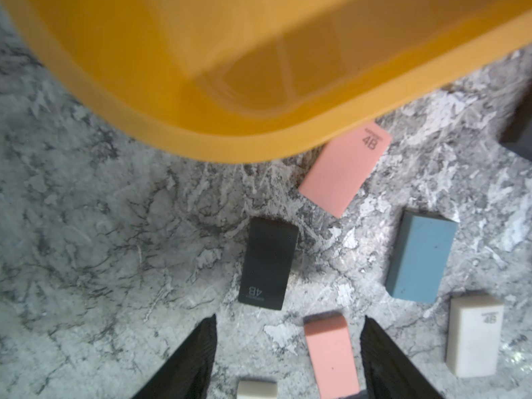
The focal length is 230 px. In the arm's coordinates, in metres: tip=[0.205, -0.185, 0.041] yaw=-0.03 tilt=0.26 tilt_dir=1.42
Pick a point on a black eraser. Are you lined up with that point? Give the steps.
Black eraser: pixel (268, 263)
Where the gripper would land: (282, 291)
Error right in the image ≈ -0.007 m
Error up in the image ≈ 0.015 m
Image right, in the arm's axes = (cos(yaw), sin(yaw)) = (cos(-0.03), sin(-0.03)) = (1.000, -0.030)
Image up, in the arm's axes = (-sin(yaw), cos(yaw)) = (0.030, 1.000)
Move = error right × image right + error up × image up = -0.007 × (1.000, -0.030) + 0.015 × (0.030, 1.000) = (-0.007, 0.015) m
Target = tip + move = (0.205, -0.185) + (-0.007, 0.015) = (0.198, -0.170) m
Length of the move = √((-0.007)² + 0.015²) = 0.017 m
Lined up (within 0.02 m)? 0.017 < 0.02, so yes
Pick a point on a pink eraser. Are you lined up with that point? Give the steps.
Pink eraser: pixel (331, 356)
Where the gripper would land: (282, 291)
Error right in the image ≈ 0.027 m
Error up in the image ≈ -0.039 m
Image right, in the arm's axes = (cos(yaw), sin(yaw)) = (cos(-0.03), sin(-0.03)) = (1.000, -0.030)
Image up, in the arm's axes = (-sin(yaw), cos(yaw)) = (0.030, 1.000)
Move = error right × image right + error up × image up = 0.027 × (1.000, -0.030) + (-0.039) × (0.030, 1.000) = (0.026, -0.040) m
Target = tip + move = (0.205, -0.185) + (0.026, -0.040) = (0.231, -0.225) m
Length of the move = √(0.026² + (-0.040)²) = 0.048 m
Lined up (within 0.02 m)? 0.048 ≥ 0.02, so no
